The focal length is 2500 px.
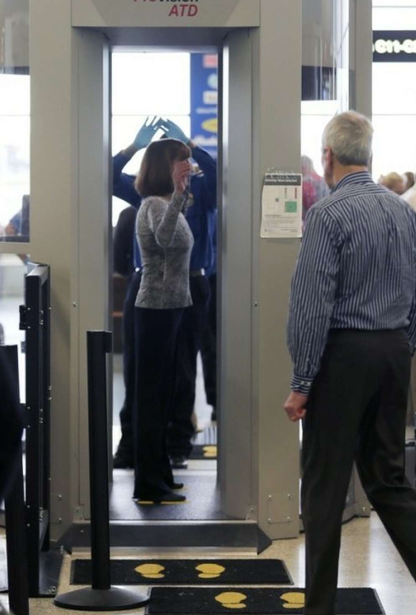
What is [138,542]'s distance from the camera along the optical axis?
1006cm

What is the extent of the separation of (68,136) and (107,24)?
0.48 m

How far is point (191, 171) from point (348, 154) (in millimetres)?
3490

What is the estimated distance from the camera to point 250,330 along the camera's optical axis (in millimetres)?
10299

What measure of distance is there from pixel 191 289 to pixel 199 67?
2.73 m

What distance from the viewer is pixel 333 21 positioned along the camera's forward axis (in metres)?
10.6

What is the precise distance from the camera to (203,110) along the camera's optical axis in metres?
15.3

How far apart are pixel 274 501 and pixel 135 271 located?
1945 mm

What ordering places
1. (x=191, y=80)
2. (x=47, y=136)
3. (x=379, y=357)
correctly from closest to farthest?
(x=379, y=357), (x=47, y=136), (x=191, y=80)

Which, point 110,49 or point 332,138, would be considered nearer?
point 332,138

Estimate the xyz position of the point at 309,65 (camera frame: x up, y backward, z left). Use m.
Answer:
(1.01, -10.42, -0.42)

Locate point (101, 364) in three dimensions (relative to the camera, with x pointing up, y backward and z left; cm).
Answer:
(-19, -831, 35)

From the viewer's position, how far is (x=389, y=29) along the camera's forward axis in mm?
17490

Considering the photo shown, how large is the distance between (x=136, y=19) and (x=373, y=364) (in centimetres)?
293

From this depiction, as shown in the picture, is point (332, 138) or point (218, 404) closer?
point (332, 138)

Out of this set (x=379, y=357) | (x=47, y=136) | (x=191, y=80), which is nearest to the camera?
(x=379, y=357)

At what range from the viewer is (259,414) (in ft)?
33.6

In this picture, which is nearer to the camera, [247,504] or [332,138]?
[332,138]

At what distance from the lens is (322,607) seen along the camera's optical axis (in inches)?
299

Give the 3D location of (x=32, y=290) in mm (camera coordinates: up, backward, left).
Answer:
(58, -8669, 609)

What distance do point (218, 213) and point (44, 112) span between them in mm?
1326

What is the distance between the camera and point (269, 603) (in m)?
8.63

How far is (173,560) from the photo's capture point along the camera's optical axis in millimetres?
9742
